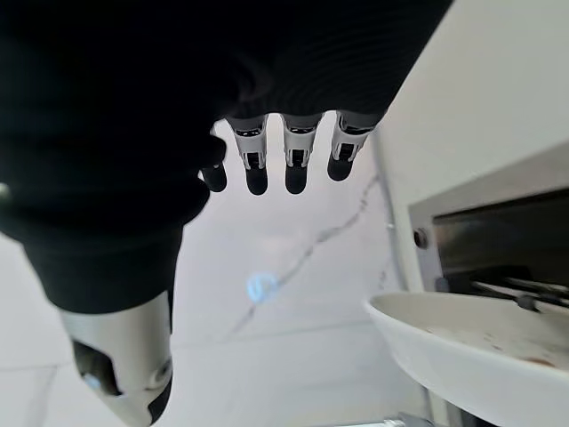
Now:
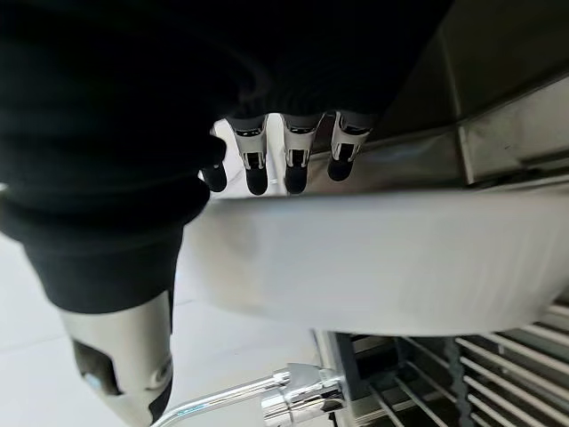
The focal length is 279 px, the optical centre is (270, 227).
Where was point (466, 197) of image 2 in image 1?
out of view
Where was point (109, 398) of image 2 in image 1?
on the gripper
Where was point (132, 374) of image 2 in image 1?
on the gripper
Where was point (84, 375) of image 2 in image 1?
on the gripper
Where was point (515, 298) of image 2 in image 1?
out of view
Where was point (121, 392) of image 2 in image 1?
on the gripper
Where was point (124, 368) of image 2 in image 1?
on the gripper
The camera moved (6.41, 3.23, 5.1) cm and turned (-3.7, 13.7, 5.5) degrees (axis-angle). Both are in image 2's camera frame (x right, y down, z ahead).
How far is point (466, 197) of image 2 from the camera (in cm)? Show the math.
In image 1: out of view, so can't triangulate
Depth by eye: about 8.9 cm
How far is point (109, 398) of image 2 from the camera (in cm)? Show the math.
In image 1: it moves with the camera, so can't triangulate
Depth by eye: about 7.2 cm
